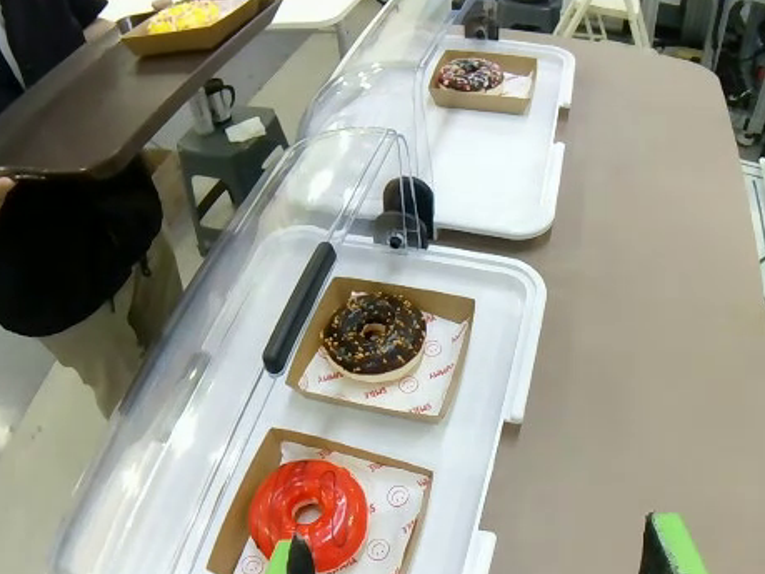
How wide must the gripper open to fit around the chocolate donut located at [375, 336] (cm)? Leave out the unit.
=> 9.2
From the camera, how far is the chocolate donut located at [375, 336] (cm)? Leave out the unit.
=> 53.4
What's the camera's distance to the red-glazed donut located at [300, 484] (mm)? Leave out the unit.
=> 450
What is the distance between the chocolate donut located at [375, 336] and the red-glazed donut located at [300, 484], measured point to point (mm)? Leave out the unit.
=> 153
